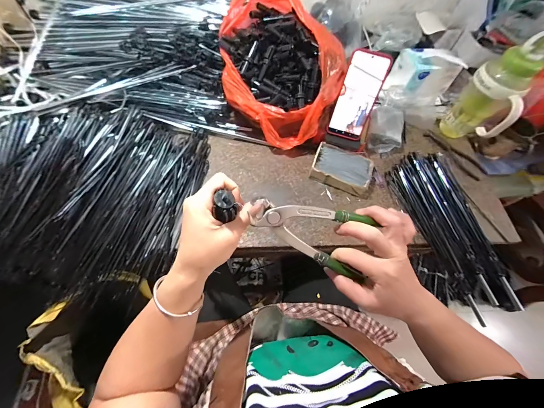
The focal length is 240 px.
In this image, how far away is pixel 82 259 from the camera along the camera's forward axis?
411mm

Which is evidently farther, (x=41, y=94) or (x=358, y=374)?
(x=41, y=94)

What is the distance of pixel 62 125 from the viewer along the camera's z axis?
455mm

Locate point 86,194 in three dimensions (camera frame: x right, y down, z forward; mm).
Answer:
(-332, -18, 430)

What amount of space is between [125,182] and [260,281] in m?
0.86

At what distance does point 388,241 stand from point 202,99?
501 mm

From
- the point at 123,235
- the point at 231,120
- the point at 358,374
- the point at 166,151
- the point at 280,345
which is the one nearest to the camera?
the point at 358,374

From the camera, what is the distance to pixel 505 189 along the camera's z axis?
2.524 ft

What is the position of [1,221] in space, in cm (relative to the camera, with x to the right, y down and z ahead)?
(-44.8, 2.8, 40.0)

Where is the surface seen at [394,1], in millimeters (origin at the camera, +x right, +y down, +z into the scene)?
(360, -595, 708)

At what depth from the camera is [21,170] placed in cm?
42.3

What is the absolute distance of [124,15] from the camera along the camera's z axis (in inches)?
22.27

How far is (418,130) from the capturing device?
662mm

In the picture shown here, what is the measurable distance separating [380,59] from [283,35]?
0.662 ft

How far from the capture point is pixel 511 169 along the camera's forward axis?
70.9 centimetres

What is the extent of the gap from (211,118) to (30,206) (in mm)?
366

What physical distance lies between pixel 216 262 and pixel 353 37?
71.0 cm

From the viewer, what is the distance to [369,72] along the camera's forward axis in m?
0.47

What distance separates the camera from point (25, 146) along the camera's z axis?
43.6cm

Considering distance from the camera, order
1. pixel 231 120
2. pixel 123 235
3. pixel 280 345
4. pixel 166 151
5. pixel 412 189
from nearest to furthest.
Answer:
pixel 280 345, pixel 123 235, pixel 166 151, pixel 412 189, pixel 231 120

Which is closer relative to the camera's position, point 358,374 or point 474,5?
point 358,374

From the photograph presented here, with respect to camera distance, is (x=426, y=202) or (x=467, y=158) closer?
(x=426, y=202)

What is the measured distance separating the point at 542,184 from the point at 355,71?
0.94 meters
